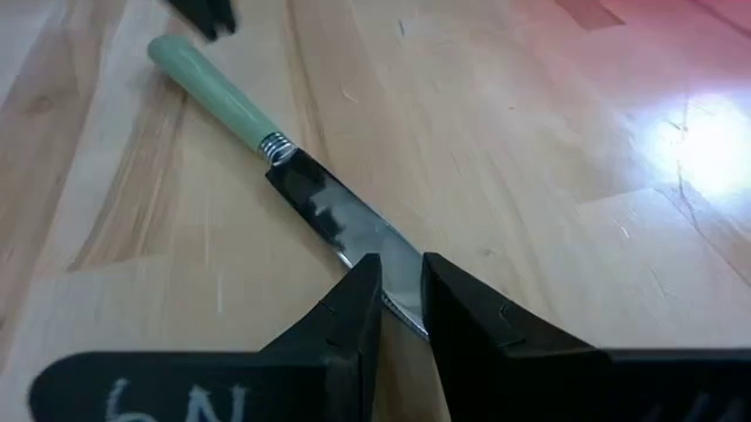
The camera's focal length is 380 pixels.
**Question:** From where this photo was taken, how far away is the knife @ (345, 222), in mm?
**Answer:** 118 mm

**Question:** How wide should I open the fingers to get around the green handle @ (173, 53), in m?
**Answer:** 0.014 m

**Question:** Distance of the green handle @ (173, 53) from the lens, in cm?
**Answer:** 15.3 cm

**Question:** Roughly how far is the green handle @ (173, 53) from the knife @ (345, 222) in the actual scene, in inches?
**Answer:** 4.1 in

